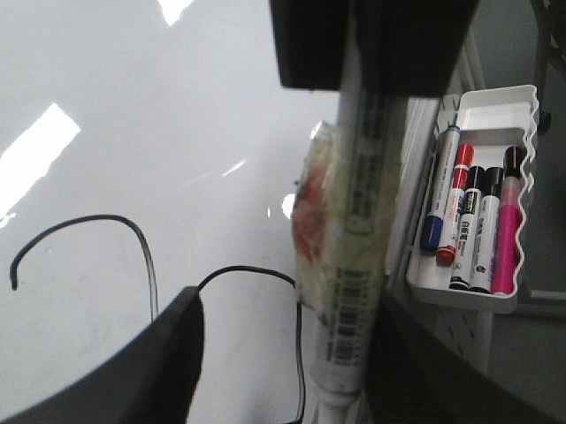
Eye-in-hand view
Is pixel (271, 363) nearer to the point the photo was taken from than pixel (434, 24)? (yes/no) No.
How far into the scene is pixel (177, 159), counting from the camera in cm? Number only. 22
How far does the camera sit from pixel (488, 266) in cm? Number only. 36
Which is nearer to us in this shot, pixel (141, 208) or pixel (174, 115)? pixel (141, 208)
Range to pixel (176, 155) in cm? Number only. 22
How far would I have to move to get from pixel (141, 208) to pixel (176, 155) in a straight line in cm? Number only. 3
